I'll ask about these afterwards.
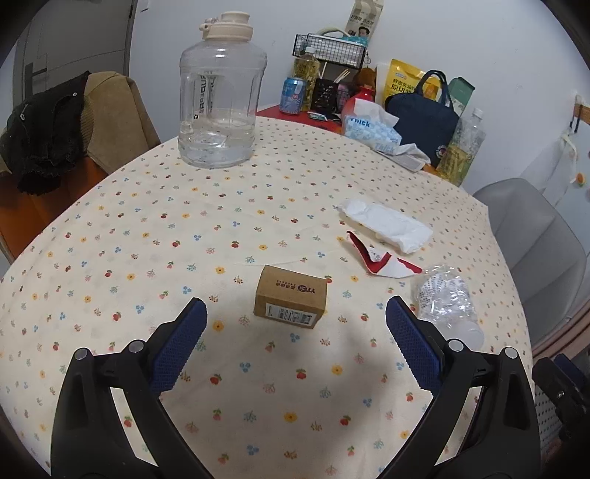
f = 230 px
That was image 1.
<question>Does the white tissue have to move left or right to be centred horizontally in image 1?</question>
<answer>left</answer>
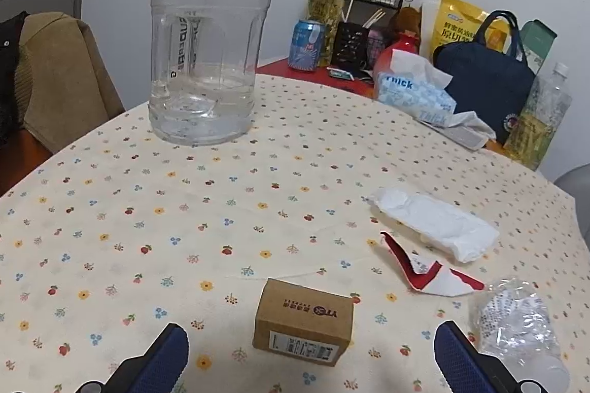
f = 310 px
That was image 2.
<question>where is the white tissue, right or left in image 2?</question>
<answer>right</answer>
